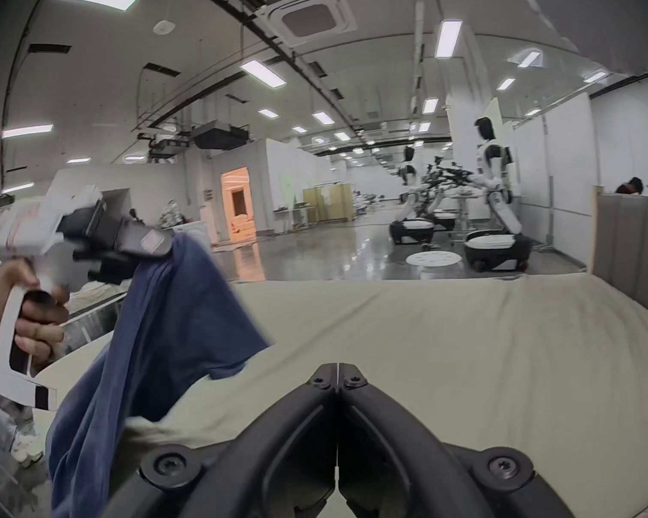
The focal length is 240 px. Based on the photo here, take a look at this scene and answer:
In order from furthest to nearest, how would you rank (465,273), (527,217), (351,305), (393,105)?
1. (393,105)
2. (527,217)
3. (465,273)
4. (351,305)

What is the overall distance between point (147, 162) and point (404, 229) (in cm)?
786.6

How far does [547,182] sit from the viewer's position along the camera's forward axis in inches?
81.95

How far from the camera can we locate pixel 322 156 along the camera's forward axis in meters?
7.917

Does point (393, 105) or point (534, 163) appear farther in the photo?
point (393, 105)

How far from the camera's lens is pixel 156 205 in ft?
20.128

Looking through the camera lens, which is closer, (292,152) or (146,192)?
(146,192)

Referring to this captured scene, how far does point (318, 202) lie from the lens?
7553 mm

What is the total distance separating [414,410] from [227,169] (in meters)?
8.325

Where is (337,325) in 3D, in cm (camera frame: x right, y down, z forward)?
(3.6, 18.9, 66.9)

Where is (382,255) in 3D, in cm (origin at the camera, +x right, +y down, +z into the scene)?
(83.6, -5.7, 338.3)

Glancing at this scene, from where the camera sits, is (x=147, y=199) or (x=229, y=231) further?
(x=229, y=231)

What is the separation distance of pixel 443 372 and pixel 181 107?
21.059 ft

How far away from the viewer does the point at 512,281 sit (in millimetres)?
738

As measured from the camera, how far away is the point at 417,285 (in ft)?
2.879

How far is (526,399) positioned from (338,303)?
2.073ft

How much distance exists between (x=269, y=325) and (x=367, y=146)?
7.534m

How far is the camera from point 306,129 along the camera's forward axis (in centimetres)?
755.8

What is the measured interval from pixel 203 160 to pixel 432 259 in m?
8.100

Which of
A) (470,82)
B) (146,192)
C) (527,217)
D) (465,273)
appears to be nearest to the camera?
(465,273)

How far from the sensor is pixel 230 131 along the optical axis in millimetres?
5963

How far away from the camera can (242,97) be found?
6.746m

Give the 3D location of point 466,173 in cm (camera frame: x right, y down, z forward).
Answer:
(126.3, -77.9, 184.4)
